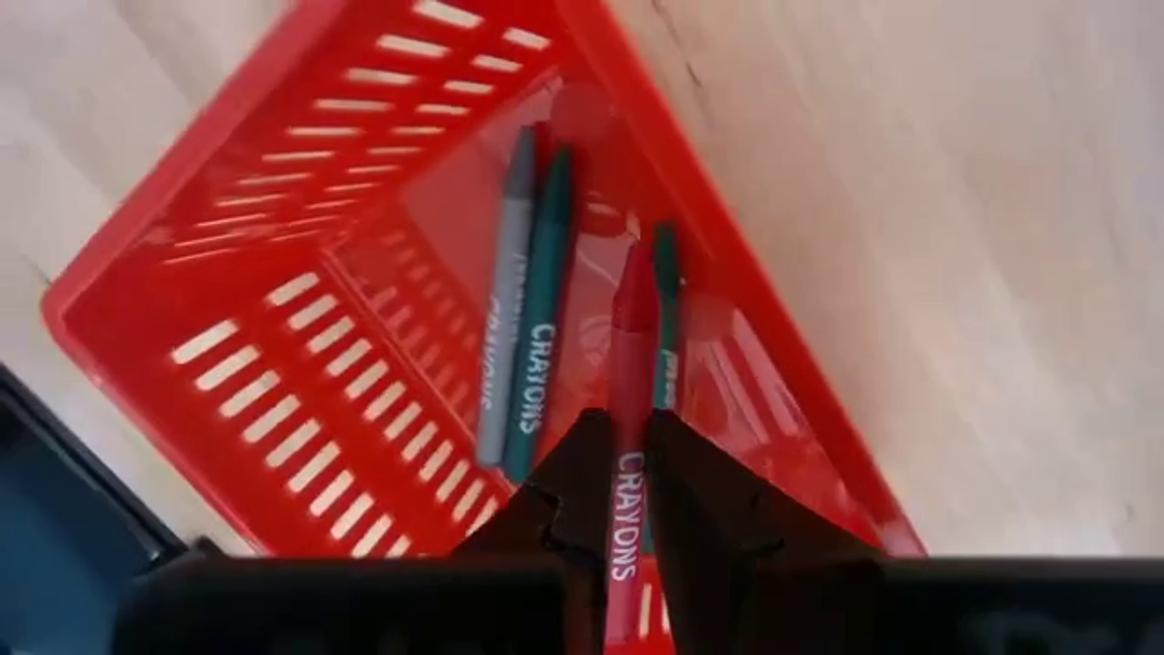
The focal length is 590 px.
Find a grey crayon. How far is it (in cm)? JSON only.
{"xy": [499, 353], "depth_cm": 13.8}
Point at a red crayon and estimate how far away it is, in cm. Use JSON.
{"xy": [637, 297], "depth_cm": 9.8}
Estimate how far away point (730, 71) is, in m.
0.107
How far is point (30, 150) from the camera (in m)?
0.161
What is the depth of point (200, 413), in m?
0.114
